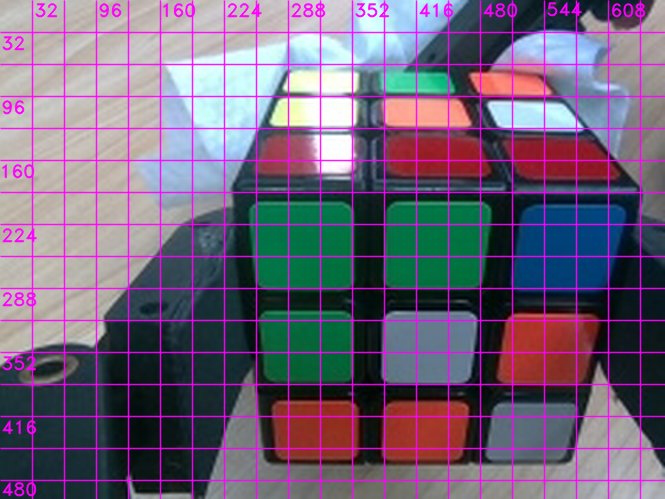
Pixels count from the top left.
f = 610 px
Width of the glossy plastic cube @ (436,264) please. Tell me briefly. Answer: 5.2 cm
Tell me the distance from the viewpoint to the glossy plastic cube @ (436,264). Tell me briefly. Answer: Somewhere near 8.5 cm.
